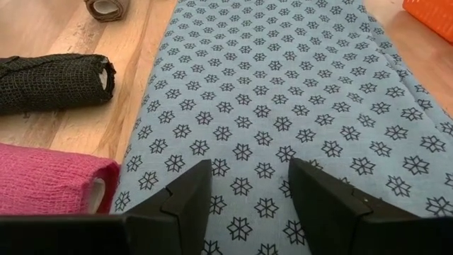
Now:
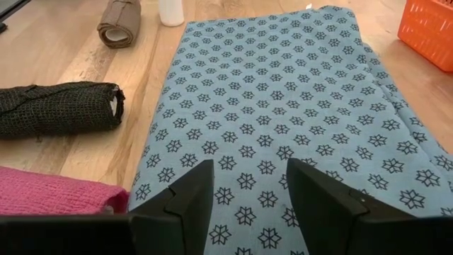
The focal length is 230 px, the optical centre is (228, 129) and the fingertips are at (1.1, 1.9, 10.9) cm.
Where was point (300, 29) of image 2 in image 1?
out of view
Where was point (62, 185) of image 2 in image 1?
[49, 157]
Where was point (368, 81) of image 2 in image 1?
[371, 49]
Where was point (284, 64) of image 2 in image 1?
[283, 33]
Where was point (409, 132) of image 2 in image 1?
[414, 99]
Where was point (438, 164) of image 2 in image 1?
[444, 131]
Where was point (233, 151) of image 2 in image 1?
[229, 122]
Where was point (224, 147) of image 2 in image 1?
[219, 118]
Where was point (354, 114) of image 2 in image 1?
[357, 82]
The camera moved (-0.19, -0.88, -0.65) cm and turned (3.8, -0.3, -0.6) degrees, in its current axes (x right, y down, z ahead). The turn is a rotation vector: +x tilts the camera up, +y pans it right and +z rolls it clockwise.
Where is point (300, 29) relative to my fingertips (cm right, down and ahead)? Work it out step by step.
Match in image 1: out of view, so can't triangulate
Depth ≈ 21.2 cm
Right of the camera = (x - centre x) * depth / focal length = (300 - 228) * 21.2 / 230 = 6.6 cm
Down from the camera = (y - centre y) * depth / focal length = (29 - 129) * 21.2 / 230 = -9.2 cm
From the fingertips = (right, down, depth) - fingertips = (6.6, -9.2, 21.2) - (1.1, 1.9, 10.9) = (5.5, -11.1, 10.3) cm
Would closing now pinch that exact spot? no
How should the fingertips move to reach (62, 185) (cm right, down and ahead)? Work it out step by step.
Match in image 1: (49, 157)
Lens distortion: small
With the camera's turn undone = (49, 157) rotated by (-3.8, 0.3, 0.6) degrees = (49, 171)
Parallax in y = 171 - 185 = -14 px
Pixels from centre = 171 - 129 = 42 px
Depth = (focal length * move down - pixels from centre * move ahead) / parallax = (230 * (-0.88) - 42 * (-0.65)) / (-14) = (-202.4 - (-27.3)) / (-14) = -175.1 / (-14) = 12.5 cm
Right of the camera = (x - centre x) * depth / focal length = (62 - 228) * 12.5 / 230 = -9.0 cm
Down from the camera = (y - centre y) * depth / focal length = (185 - 129) * 12.5 / 230 = 3.0 cm
From the fingertips = (right, down, depth) - fingertips = (-9.0, 3.0, 12.5) - (1.1, 1.9, 10.9) = (-10.1, 1.1, 1.6) cm
Would closing now pinch that exact spot? no
